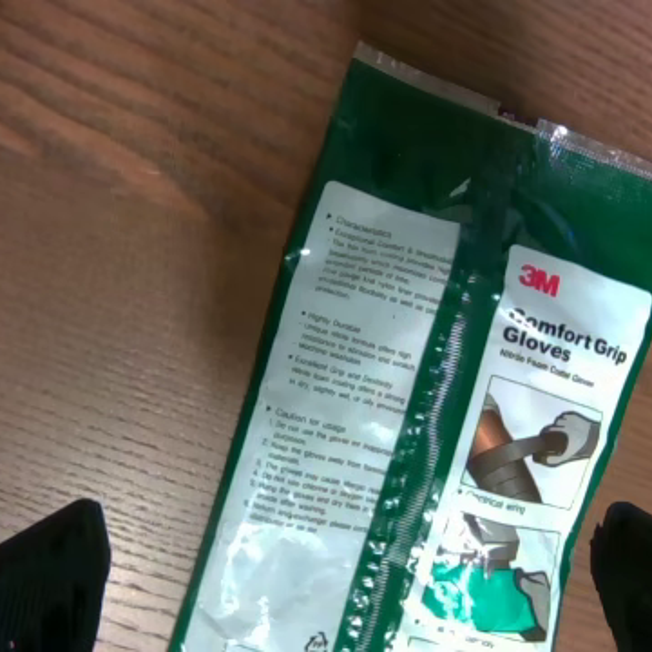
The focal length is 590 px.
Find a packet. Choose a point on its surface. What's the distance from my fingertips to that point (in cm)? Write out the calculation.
Where the fingertips would meet: pixel (340, 535), depth ~ 9.5 cm
Packet: pixel (484, 245), depth ~ 20.7 cm
Forward = object depth - fingertip depth = 20.7 - 9.5 = 11.2 cm
Right of the fingertips ~ 4.9 cm
Down from the fingertips ~ -6.3 cm
Distance = sqrt(forward**2 + right**2 + down**2) = sqrt(11.2**2 + 4.9**2 + (-6.3)**2) = 13.8 cm
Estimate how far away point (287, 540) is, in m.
0.20
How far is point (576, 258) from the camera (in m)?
0.21
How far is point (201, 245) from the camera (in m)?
0.20
